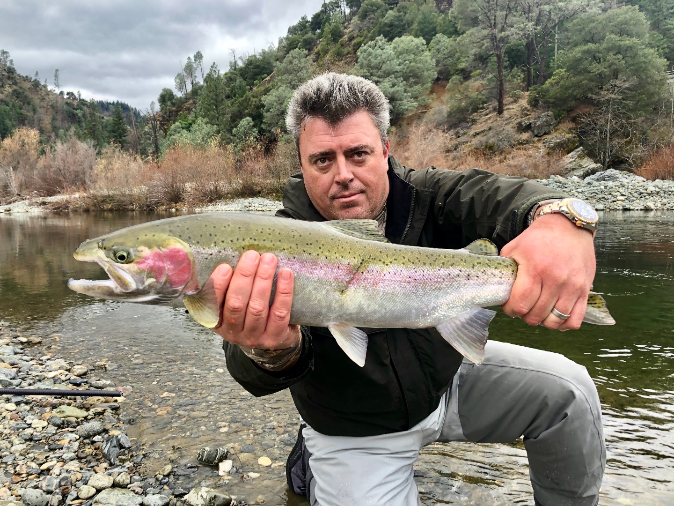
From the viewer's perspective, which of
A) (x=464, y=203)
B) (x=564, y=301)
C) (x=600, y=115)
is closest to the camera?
(x=564, y=301)

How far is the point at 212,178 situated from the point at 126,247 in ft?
94.6

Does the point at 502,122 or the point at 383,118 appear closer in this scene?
the point at 383,118

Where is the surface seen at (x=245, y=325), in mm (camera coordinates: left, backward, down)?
(445, -2127, 354)

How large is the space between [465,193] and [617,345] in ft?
12.6

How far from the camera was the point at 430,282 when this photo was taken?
233 cm

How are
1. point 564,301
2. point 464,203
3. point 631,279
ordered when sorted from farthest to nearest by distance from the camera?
1. point 631,279
2. point 464,203
3. point 564,301

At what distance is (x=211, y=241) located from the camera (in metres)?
2.10

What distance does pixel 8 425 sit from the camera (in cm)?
348

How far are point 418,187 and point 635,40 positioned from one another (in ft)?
133

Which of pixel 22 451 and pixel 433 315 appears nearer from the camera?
pixel 433 315

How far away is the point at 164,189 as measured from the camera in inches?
1172

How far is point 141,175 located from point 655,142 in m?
36.4

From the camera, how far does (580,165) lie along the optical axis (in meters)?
30.9

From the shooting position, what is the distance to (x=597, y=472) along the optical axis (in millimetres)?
2537

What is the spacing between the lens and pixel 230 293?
203cm

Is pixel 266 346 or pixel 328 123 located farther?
pixel 328 123

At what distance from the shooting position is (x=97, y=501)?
258 cm

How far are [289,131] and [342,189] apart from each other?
879mm

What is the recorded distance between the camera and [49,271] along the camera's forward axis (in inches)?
408

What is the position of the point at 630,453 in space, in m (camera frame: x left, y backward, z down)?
(-2.14, -3.19, 1.46)

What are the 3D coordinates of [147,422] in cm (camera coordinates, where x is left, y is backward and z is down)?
(160, -370, 143)

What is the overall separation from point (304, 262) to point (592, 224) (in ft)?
4.85
